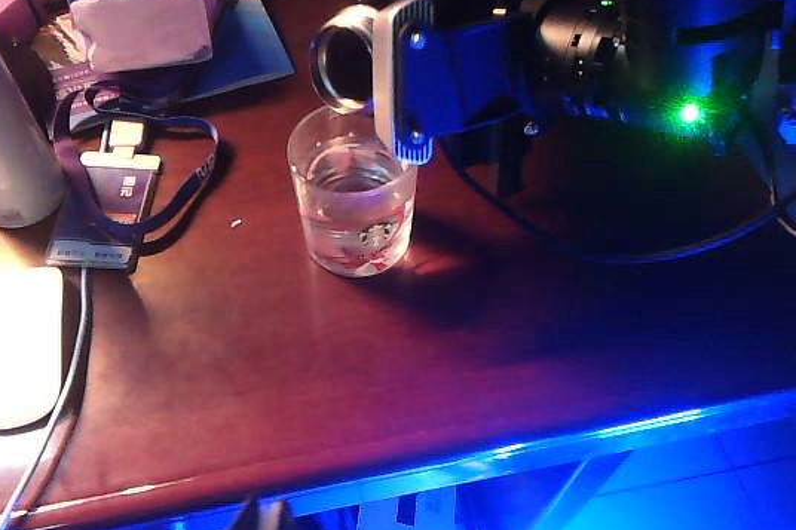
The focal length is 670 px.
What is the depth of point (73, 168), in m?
0.504
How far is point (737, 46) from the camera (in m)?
0.285
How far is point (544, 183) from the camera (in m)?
0.490
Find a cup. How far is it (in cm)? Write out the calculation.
Pixel: (355, 190)
Edge pixels: (297, 202), (414, 176)
Size in pixels = sqrt((414 - 297)^2 + (202 - 176)^2) = 120 px
Real size: about 7.3 cm
Depth = focal length * real size / size in pixels = 670 * 7.3 / 120 = 40.8 cm
